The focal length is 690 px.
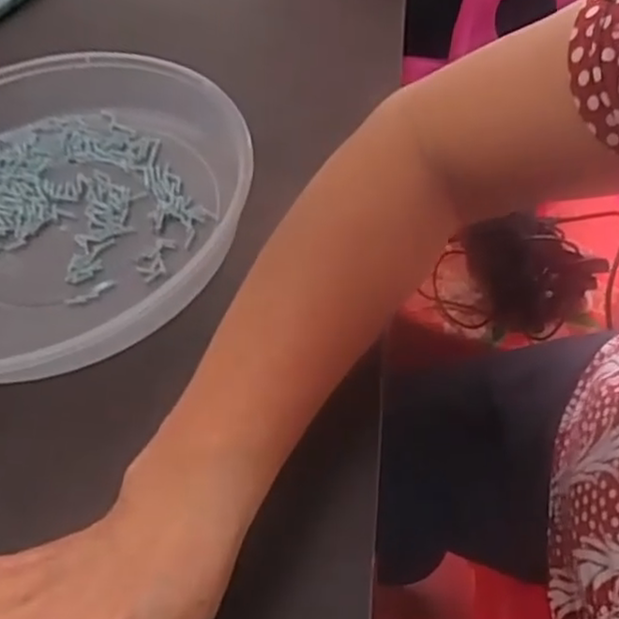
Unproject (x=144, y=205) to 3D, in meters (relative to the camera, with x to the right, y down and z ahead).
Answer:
(-0.093, -0.062, 0.445)

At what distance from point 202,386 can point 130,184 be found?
0.214m

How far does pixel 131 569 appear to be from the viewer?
253mm

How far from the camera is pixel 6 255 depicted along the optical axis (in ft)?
1.456

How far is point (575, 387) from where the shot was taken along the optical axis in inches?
18.83

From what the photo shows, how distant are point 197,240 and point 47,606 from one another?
22.8 centimetres

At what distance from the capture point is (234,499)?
10.51 inches

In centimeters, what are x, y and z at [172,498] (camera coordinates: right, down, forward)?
(-4.6, 6.9, 26.6)

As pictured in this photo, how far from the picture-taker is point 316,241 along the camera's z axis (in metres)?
0.292

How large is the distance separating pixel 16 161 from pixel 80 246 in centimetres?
9.4

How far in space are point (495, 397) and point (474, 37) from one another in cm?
50.9

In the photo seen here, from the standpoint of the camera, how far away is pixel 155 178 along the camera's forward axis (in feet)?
1.495

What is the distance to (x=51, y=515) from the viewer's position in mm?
345

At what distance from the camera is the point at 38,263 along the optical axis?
0.436 m

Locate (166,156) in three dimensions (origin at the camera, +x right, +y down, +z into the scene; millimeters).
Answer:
(-85, -98, 470)

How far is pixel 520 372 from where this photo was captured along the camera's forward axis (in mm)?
511

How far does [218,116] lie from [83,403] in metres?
0.191
